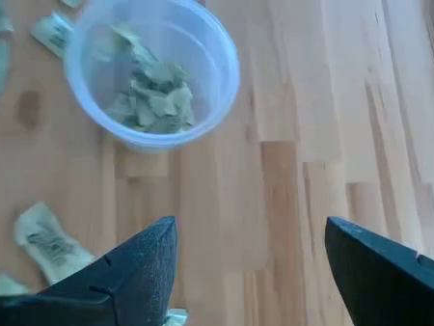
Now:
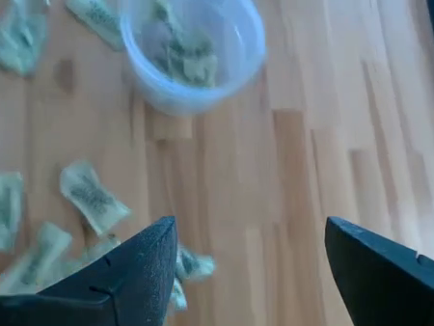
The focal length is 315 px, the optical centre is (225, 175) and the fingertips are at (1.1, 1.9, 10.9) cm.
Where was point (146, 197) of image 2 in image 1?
[113, 242]
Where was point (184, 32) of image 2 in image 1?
[153, 63]
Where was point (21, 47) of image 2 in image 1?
out of view
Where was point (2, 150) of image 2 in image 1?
out of view
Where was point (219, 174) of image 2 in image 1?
[197, 215]
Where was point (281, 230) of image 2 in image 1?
[266, 276]
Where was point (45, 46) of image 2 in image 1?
[7, 78]
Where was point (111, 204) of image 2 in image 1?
[72, 254]
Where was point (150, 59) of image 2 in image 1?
[110, 101]
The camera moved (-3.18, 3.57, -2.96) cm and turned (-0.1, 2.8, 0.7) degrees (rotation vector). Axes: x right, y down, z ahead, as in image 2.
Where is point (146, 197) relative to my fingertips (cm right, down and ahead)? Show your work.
In image 1: (113, 242)
Lens distortion: small
With the camera's turn undone = (113, 242) rotated by (0.1, -2.8, -0.7) degrees = (96, 244)
Shift in x = 96 - 146 = -50 px
Pixels from centre = 96 - 225 = -129 px
Depth = (focal length * move right - pixels from centre * move ahead) / shift = (315 * (-3.18) - (-129) * (-2.96)) / (-50) = (-1001.7 - 381.84) / (-50) = -1383.54 / (-50) = 27.7 cm
Right of the camera = (x - centre x) * depth / focal length = (146 - 225) * 27.7 / 315 = -6.9 cm
Down from the camera = (y - centre y) * depth / focal length = (197 - 175) * 27.7 / 315 = 1.9 cm
From the fingertips = (right, down, depth) - fingertips = (-6.9, 1.9, 27.7) - (1.1, 1.9, 10.9) = (-8.0, 0.0, 16.8) cm
Between the fingers? no
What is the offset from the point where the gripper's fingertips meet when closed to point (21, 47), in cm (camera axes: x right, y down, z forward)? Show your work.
In image 1: out of view, so can't triangulate
Depth: about 25.7 cm
Right of the camera: about -16.9 cm
Down from the camera: about -10.6 cm
From the fingertips = (right, down, depth) - fingertips = (-16.9, -10.6, 25.7) - (1.1, 1.9, 10.9) = (-18.0, -12.5, 14.8) cm
Between the fingers? no
